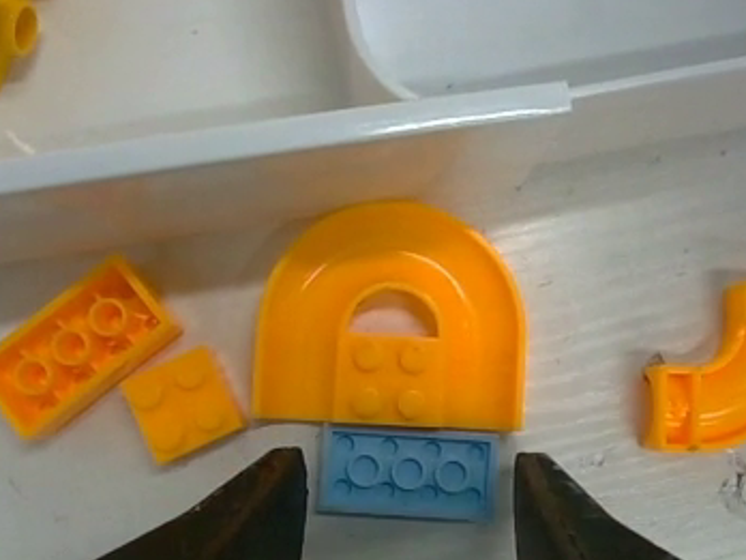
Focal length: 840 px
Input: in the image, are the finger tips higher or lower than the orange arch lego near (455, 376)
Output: lower
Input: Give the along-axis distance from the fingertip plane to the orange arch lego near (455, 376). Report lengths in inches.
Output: approx. 0.5 inches
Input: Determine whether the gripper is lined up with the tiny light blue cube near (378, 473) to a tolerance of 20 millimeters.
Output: yes
